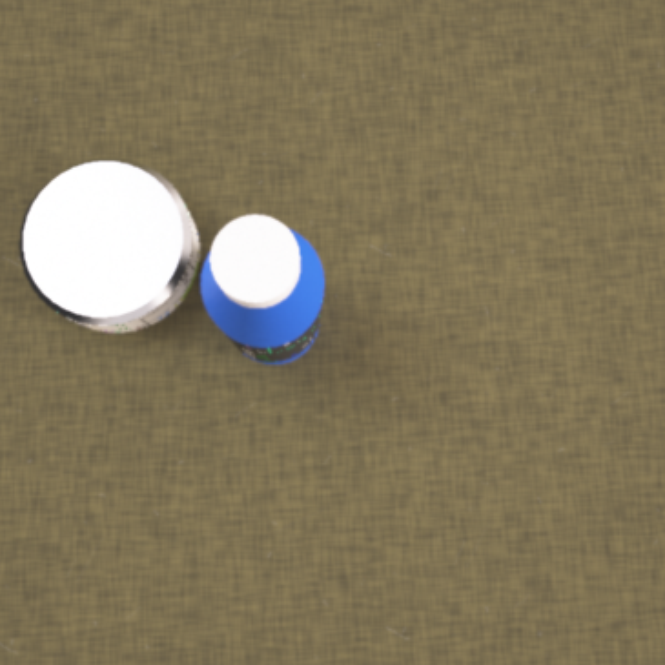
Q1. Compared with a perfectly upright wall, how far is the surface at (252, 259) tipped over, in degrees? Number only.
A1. 90

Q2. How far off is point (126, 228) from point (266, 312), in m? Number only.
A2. 0.12

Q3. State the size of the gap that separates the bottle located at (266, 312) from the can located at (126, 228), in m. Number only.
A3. 0.02

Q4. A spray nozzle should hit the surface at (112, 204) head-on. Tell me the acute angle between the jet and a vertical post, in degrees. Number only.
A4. 0

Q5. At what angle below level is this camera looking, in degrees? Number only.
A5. 82

